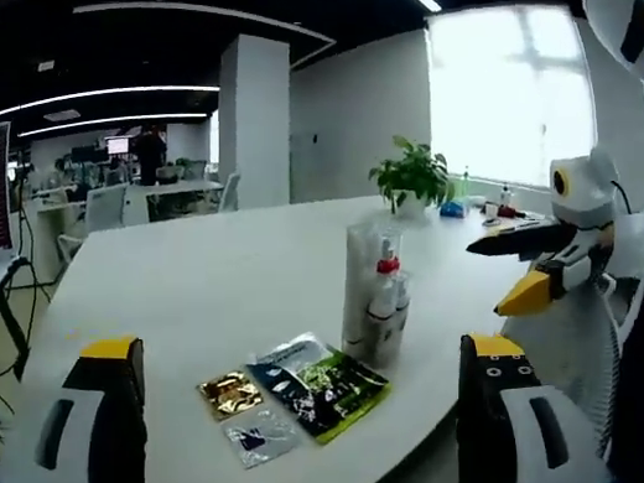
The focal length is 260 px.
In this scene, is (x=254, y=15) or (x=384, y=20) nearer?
(x=254, y=15)

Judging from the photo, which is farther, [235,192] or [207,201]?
[207,201]

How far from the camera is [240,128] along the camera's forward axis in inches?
108.08

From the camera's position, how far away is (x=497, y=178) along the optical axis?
79.57 inches

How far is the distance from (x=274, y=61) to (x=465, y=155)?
2555mm

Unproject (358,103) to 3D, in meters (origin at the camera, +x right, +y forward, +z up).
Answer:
(0.490, 2.983, 1.734)

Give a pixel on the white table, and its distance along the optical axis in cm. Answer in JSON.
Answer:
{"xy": [211, 282], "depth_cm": 53.0}

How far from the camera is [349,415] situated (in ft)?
0.796

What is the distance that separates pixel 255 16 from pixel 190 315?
316.7 centimetres

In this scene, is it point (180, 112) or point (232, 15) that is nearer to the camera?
point (232, 15)

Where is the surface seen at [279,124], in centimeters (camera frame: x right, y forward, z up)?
(-52.4, 303.2, 146.3)

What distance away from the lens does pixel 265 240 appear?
2.721 feet

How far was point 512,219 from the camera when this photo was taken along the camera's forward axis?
1.180 m

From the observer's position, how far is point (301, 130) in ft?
12.629

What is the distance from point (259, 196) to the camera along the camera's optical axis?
3112mm

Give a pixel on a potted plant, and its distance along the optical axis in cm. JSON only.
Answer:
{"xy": [409, 175], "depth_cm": 104.9}

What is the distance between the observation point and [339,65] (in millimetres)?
3057

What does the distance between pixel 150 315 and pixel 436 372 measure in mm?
470

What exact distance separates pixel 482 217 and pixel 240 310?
1.301 m
